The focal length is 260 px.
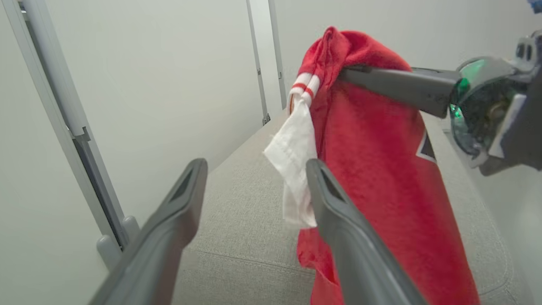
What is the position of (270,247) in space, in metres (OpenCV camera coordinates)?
(0.000, 0.131, 0.358)

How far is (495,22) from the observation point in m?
0.91

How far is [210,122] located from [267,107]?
0.53 metres

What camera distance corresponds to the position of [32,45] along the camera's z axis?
1.547ft

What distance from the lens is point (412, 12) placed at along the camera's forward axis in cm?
99.1

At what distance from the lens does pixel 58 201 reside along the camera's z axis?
0.52 m

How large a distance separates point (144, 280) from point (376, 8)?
1.24 meters

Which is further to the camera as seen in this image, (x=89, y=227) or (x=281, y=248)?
(x=89, y=227)

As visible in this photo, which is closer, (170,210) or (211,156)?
(170,210)

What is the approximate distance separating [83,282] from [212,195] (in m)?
0.40

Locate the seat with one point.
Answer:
[243, 219]

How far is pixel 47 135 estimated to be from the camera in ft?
1.64

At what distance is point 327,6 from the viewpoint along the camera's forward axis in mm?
1091

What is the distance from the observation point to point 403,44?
1048 mm

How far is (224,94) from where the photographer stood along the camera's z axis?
1135mm

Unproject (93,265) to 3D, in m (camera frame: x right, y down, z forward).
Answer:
(-0.421, 0.269, 0.592)

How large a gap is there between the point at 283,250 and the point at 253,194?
131mm

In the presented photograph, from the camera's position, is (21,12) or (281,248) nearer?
(281,248)

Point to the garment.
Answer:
[380,177]
